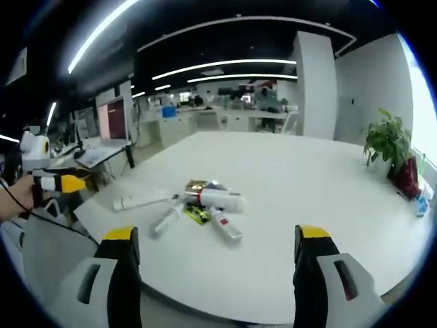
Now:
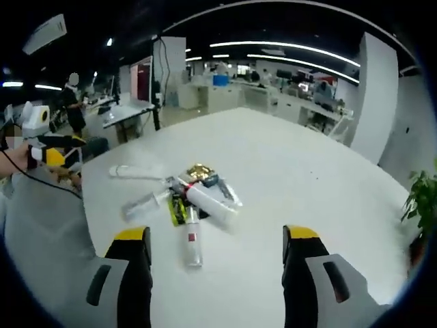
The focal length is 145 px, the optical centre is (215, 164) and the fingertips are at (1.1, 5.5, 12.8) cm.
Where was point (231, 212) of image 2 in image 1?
[240, 200]
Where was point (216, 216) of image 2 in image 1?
[229, 207]
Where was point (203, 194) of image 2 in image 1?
[213, 195]
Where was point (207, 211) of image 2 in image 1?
[221, 206]
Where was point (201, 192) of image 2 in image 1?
[210, 194]
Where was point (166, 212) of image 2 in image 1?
[188, 218]
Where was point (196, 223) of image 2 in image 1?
[220, 213]
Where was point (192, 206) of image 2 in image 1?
[208, 206]
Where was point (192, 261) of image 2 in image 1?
[233, 235]
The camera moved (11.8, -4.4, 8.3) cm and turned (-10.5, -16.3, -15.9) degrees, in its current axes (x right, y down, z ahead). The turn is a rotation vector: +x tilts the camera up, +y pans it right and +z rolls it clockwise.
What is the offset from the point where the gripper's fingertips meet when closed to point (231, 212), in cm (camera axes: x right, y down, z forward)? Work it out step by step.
In image 1: (240, 200)
Lens distortion: small
Corrected for the turn = (240, 200) rotated by (10.5, 16.3, 15.9) degrees = (276, 186)
Disparity in x = 276 - 231 = 45 px
Pixels from centre = 276 - 215 = 61 px
Depth = (focal length · move right - pixels from centre · move ahead) / disparity = (145 · 11.8 - 61 · 8.3) / 45 = (1711 - 506.3) / 45 = 1204.7 / 45 = 26.8 cm
Right of the camera ≈ 3.1 cm
Down from the camera ≈ 9.2 cm
Offset = (right, down, depth) - fingertips = (3.1, 9.2, 26.8) - (1.1, 5.5, 12.8) = (2.0, 3.7, 14.0) cm
Would closing now pinch that exact spot? no
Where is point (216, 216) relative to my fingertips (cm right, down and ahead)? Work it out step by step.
In image 1: (229, 207)
Lens distortion: small
Corrected for the turn = (229, 207) rotated by (10.5, 16.3, 15.9) degrees = (262, 189)
Disparity in x = 262 - 216 = 46 px
Pixels from centre = 262 - 215 = 47 px
Depth = (focal length · move right - pixels from centre · move ahead) / disparity = (145 · 11.8 - 47 · 8.3) / 46 = (1711 - 390.1) / 46 = 1320.9 / 46 = 28.7 cm
Right of the camera ≈ 0.2 cm
Down from the camera ≈ 10.8 cm
Offset = (right, down, depth) - fingertips = (0.2, 10.8, 28.7) - (1.1, 5.5, 12.8) = (-0.9, 5.3, 15.9) cm
Would closing now pinch that exact spot? no
